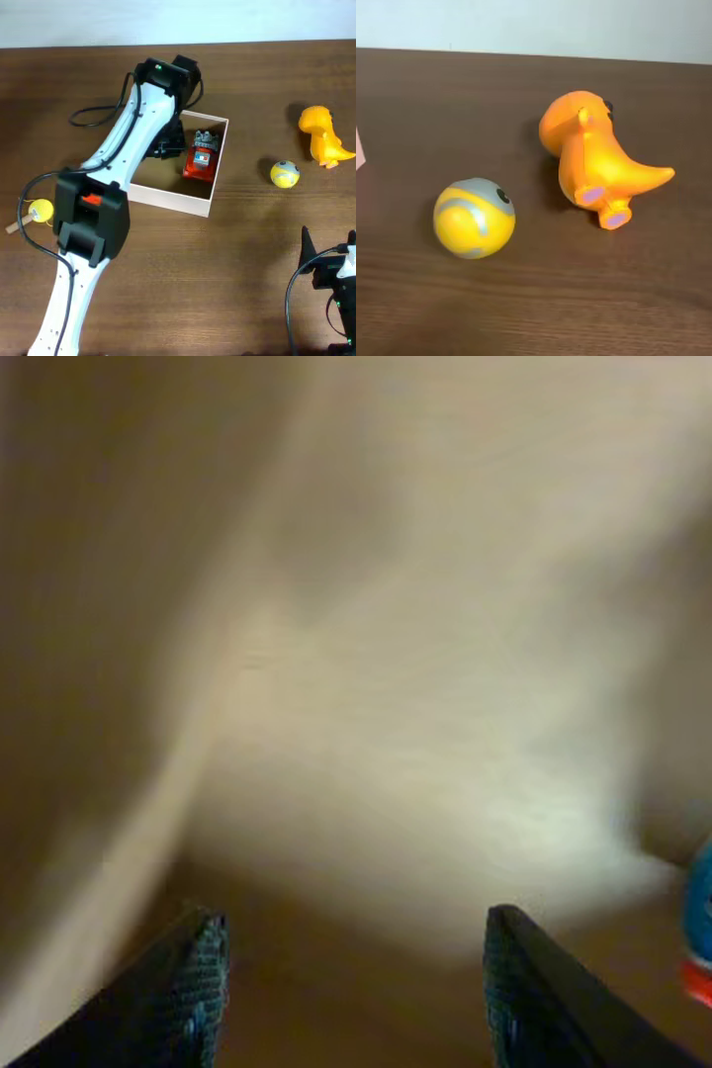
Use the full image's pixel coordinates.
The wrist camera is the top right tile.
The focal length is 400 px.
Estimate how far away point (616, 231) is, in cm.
32.3
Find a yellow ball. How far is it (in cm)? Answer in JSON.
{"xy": [474, 219], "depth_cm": 27.7}
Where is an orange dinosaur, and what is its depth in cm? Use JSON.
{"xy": [599, 163], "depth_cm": 30.9}
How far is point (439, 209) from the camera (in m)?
0.29
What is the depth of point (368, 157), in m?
0.39
